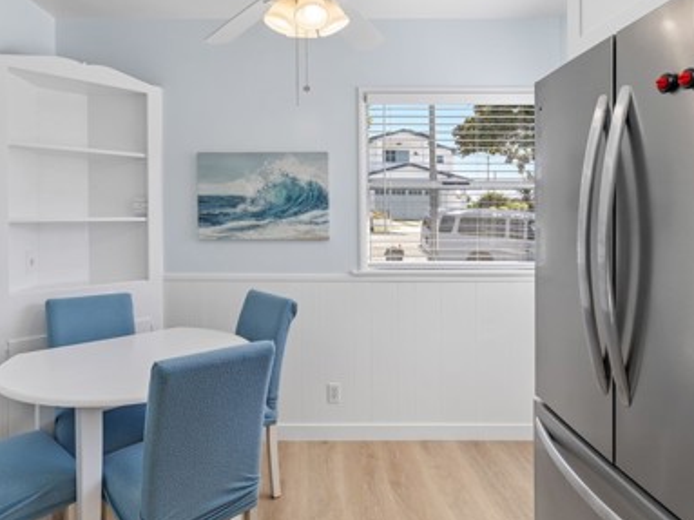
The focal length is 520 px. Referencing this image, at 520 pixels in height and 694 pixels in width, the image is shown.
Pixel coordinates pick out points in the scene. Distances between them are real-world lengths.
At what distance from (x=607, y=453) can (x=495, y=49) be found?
257cm

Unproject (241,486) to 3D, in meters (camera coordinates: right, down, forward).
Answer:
(-0.34, 0.71, 1.68)

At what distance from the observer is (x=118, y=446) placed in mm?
2162

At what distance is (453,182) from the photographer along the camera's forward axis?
3.18m

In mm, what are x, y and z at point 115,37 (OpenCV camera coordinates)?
(-1411, -1353, 2956)

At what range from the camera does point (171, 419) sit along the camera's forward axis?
1435mm

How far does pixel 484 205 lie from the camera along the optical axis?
3209 mm

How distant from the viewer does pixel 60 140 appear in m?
2.83

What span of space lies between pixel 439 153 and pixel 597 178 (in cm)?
212

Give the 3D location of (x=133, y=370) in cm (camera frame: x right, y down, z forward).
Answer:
(-82, 42, 196)

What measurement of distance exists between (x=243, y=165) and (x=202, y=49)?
2.44ft

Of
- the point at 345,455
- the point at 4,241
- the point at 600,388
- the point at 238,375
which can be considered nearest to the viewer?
the point at 600,388

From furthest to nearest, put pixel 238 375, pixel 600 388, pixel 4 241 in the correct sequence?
pixel 4 241
pixel 238 375
pixel 600 388

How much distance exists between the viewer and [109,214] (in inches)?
119

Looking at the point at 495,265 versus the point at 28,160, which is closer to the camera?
the point at 28,160

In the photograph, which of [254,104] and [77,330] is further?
[254,104]

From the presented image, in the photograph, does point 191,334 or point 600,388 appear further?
point 191,334

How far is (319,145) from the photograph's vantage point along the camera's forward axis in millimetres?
3062

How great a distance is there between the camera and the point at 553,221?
1.38 meters

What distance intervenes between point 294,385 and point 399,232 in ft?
3.67

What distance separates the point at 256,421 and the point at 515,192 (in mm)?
2218

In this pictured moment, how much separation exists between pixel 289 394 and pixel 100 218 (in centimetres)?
150

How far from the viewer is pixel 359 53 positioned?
9.90 feet
